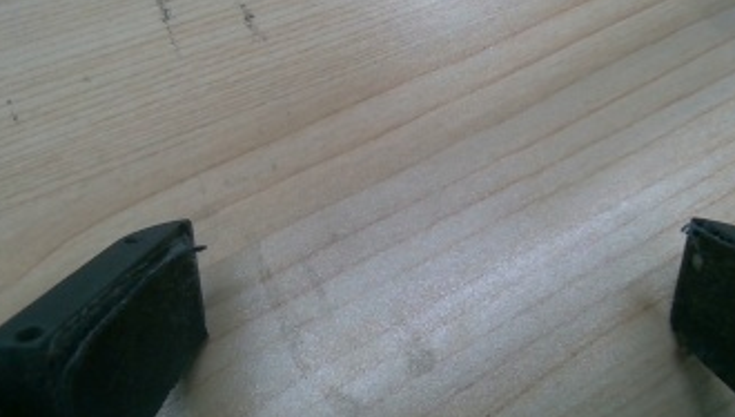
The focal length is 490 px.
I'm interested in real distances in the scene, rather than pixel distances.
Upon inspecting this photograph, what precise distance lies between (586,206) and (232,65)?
0.094 m

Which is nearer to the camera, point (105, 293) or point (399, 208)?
point (105, 293)

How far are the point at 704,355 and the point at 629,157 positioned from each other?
0.048m

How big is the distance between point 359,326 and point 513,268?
3.4 cm

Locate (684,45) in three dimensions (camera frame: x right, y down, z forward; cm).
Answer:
(8.4, -4.3, 12.4)

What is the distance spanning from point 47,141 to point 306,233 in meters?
0.069

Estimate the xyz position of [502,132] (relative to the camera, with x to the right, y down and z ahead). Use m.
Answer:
(0.032, -0.018, 0.114)

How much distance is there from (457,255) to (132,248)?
6.1 centimetres

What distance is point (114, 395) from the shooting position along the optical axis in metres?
0.063

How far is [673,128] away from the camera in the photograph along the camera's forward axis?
113 millimetres

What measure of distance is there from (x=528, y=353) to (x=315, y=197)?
2.17 inches

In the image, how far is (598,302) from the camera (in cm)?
9.5

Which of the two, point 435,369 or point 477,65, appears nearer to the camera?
point 435,369

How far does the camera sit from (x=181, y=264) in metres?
0.078

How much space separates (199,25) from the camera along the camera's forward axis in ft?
0.441

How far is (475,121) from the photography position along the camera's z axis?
0.116 meters

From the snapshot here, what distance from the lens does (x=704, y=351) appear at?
0.256ft

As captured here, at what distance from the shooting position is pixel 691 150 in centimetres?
11.0

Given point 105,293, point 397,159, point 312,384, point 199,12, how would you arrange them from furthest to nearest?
point 199,12 > point 397,159 > point 312,384 > point 105,293

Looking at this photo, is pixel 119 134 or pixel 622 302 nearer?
pixel 622 302

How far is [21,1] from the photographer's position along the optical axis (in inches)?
5.58

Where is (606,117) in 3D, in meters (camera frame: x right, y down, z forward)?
(0.058, -0.022, 0.115)

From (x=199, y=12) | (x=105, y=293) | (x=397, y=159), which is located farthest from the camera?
(x=199, y=12)
